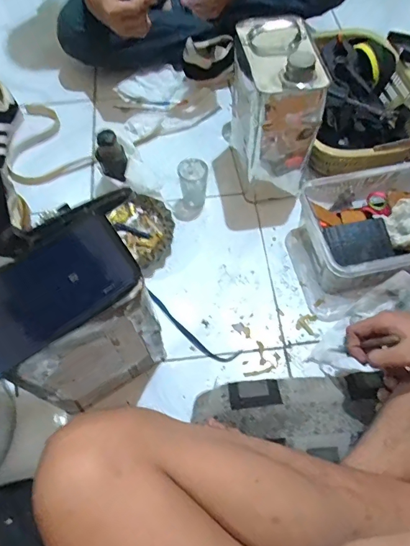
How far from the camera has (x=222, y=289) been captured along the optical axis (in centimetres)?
64.8

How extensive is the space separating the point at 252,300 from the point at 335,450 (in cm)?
24.3

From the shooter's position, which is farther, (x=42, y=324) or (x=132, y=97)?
(x=132, y=97)

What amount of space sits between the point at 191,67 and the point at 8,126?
39.3 cm

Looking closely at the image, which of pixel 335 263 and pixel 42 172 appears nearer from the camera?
pixel 335 263

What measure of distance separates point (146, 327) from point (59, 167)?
464mm

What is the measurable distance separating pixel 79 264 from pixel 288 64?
0.39 m

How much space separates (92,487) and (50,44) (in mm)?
973

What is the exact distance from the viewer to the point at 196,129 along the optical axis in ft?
2.67

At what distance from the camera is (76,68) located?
3.002 feet

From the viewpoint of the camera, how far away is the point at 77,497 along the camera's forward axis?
0.29m

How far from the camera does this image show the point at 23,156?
0.79 m

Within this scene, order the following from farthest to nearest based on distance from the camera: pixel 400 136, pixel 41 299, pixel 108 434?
1. pixel 400 136
2. pixel 41 299
3. pixel 108 434

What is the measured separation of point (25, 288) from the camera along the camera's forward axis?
35.7cm

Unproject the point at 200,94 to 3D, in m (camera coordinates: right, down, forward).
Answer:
(-0.010, -0.373, 0.835)

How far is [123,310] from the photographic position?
1.320 ft

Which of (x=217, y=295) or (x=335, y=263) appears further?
(x=217, y=295)

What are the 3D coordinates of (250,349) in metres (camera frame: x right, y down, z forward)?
(0.068, 0.115, 0.601)

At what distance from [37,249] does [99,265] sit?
0.184 feet

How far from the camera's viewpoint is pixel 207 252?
0.68 meters

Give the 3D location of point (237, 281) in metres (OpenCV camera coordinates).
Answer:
(0.053, 0.014, 0.655)

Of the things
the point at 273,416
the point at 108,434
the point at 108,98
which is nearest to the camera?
the point at 108,434

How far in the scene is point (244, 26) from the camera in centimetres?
59.8
